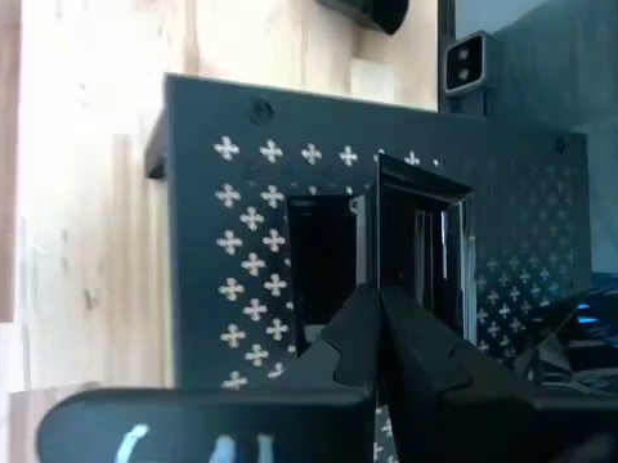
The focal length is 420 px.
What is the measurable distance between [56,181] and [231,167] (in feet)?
0.55

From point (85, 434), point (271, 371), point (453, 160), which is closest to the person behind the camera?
point (85, 434)

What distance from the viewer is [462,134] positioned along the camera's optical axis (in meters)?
0.19

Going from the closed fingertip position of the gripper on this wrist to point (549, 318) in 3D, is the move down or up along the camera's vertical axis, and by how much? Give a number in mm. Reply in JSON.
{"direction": "down", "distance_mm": 27}

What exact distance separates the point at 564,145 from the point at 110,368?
303mm

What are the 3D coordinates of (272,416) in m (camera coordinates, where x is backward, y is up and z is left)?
(-0.035, -0.015, 0.003)

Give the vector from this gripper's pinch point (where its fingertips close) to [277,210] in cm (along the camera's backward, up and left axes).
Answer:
(-4.5, 2.8, 3.1)

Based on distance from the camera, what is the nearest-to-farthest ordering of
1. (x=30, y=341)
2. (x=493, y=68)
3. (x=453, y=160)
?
(x=453, y=160), (x=30, y=341), (x=493, y=68)

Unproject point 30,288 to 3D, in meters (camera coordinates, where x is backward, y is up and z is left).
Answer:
(-0.254, -0.033, 0.161)

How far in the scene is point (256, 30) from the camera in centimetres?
31.4

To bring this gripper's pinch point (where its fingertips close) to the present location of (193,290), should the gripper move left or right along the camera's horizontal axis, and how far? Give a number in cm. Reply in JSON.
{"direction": "left", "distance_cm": 5.7}

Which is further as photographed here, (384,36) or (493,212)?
(384,36)

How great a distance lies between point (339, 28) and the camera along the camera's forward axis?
343 millimetres

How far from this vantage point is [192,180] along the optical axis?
0.14 meters

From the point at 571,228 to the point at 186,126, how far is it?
21.0 centimetres

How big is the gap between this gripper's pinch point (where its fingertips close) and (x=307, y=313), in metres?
0.05

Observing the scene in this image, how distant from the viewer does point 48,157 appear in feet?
0.85

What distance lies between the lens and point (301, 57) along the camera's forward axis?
32.8 cm

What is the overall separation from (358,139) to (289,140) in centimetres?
3.0

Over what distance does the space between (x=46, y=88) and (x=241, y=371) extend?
21.9cm

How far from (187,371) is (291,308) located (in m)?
0.04

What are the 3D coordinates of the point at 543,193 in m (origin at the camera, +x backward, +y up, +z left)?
(-0.216, 0.021, -0.128)

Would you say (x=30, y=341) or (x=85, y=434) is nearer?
(x=85, y=434)

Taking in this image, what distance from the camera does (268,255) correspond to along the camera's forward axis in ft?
0.50

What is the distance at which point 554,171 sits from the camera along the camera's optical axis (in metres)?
0.22

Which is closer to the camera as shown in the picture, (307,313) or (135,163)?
(307,313)

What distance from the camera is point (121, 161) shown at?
27.5 cm
